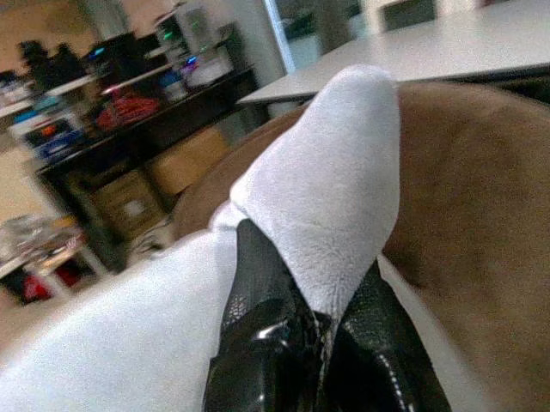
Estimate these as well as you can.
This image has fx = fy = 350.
Q1. Check if the grey pillow at pixel x=330, y=197 is closer to camera than the spot at pixel x=173, y=256.
A1. yes

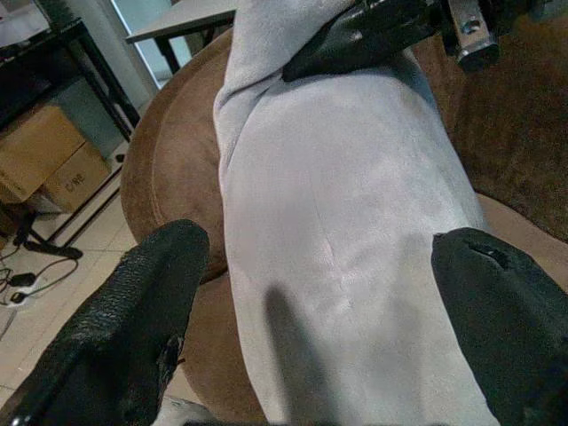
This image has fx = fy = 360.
Q2. Check if the pillow at pixel x=345, y=267 is closer to camera than the spot at pixel x=477, y=133.
A2. yes

